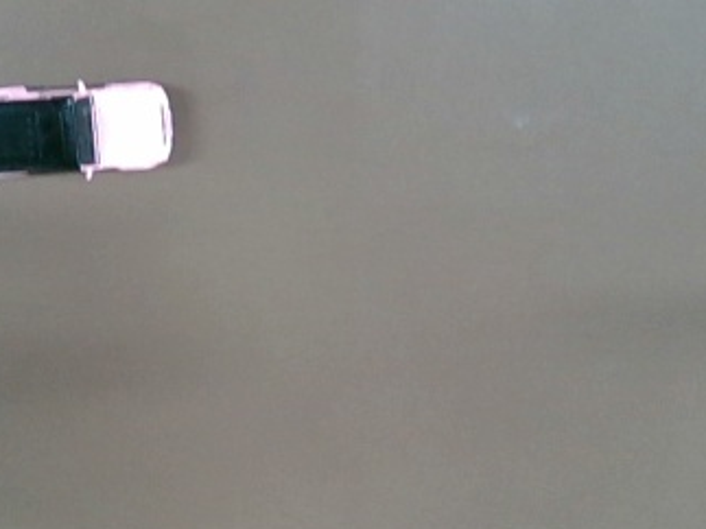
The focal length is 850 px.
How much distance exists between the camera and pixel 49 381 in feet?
1.813

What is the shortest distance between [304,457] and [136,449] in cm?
11.6

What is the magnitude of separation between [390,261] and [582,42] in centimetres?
17.8

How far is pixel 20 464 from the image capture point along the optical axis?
0.565 metres

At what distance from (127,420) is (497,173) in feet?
0.963

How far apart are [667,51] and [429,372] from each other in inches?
9.80

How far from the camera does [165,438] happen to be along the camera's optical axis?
0.571 m

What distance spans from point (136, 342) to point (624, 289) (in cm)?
32.1

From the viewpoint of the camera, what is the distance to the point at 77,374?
554 mm

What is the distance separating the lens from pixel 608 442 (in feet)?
1.982

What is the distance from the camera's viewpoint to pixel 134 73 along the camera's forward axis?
0.512 m

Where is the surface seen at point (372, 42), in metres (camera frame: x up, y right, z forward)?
(0.136, 0.011, 0.523)

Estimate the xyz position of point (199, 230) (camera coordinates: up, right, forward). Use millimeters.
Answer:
(22, -99, 540)

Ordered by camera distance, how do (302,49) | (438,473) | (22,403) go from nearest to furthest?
(302,49)
(22,403)
(438,473)

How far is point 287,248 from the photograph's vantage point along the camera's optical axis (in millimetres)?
548

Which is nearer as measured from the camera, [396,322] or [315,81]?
[315,81]

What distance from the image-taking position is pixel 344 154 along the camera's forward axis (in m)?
0.537

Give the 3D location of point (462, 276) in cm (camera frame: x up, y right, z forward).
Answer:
(-0.8, 6.9, 56.5)

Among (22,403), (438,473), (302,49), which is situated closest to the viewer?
(302,49)

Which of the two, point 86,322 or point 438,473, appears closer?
point 86,322

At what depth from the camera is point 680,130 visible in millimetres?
556

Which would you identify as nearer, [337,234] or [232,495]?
[337,234]

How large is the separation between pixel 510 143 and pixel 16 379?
35.9 centimetres
